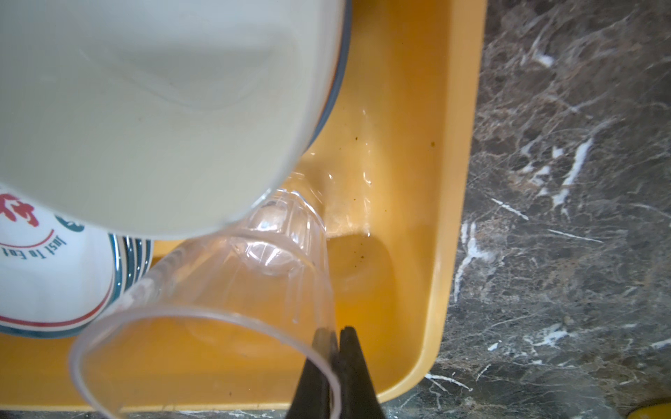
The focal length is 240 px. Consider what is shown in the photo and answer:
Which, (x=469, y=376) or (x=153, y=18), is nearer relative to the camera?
(x=153, y=18)

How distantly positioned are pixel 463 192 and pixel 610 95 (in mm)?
125

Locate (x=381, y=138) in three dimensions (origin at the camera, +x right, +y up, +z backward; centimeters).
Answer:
(2.5, 3.5, -12.9)

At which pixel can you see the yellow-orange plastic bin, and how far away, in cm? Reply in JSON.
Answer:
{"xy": [453, 182], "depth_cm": 6.9}

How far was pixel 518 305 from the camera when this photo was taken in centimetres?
18.8

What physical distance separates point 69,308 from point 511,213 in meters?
0.292

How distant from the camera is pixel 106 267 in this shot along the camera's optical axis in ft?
0.430

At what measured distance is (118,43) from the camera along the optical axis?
0.080 metres

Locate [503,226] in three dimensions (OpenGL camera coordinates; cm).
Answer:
(11.2, -1.2, -15.7)

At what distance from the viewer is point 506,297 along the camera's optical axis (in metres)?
0.185

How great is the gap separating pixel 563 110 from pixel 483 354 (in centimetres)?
19.9

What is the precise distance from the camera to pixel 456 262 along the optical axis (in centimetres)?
17.2

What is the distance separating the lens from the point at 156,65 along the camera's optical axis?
84 millimetres

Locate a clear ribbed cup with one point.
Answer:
(236, 290)

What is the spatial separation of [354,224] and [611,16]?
155 mm

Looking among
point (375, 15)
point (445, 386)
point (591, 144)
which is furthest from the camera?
point (445, 386)

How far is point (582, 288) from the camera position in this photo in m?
0.177

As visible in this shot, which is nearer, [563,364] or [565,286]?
[565,286]

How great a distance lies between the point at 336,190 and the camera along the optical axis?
0.148m
